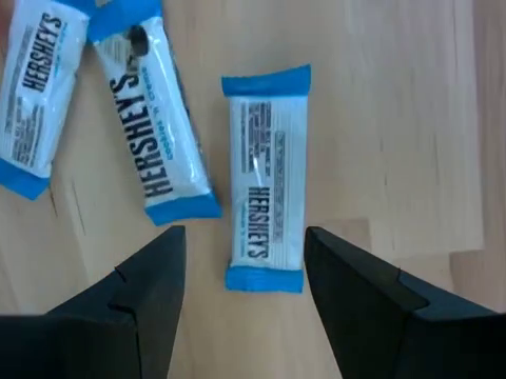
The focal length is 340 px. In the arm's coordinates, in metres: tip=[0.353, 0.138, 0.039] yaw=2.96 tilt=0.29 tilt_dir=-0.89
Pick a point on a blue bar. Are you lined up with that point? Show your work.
Blue bar: at (265, 178)
Where the gripper would land: (265, 219)
Gap right in the image ≈ 0.000 m
Gap up in the image ≈ 0.016 m
Image right, in the arm's axes = (cos(yaw), sin(yaw)) = (cos(2.96), sin(2.96)) = (-0.984, 0.181)
Image up, in the arm's axes = (-sin(yaw), cos(yaw)) = (-0.181, -0.984)
Move = gap right · image right + gap up · image up = 0.000 · (-0.984, 0.181) + 0.016 · (-0.181, -0.984) = (-0.003, -0.016) m
Target = tip + move = (0.353, 0.138) + (-0.003, -0.016) = (0.350, 0.122) m
Distance to move = √((-0.003)² + (-0.016)²) = 0.016 m
Lined up (within 0.02 m)? 0.016 < 0.02, so yes
